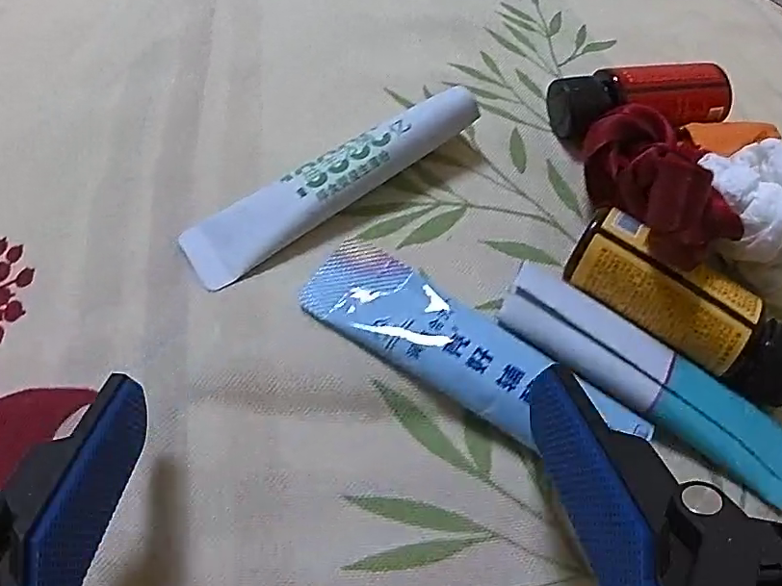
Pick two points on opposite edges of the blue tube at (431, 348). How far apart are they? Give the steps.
Real size ≈ 2.0 cm
Opposite edges: (414, 376), (459, 303)
Size in pixels = √((459 − 414)² + (376 − 303)²) = 86 px
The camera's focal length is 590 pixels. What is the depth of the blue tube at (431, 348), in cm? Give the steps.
Distance from the camera = focal length × real size / size in pixels = 590 × 2.0 / 86 = 13.7 cm
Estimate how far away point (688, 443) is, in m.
0.12
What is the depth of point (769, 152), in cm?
12.8
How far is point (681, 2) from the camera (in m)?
0.25
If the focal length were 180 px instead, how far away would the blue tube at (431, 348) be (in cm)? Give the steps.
Distance from the camera = focal length × real size / size in pixels = 180 × 2.0 / 86 = 4.2 cm
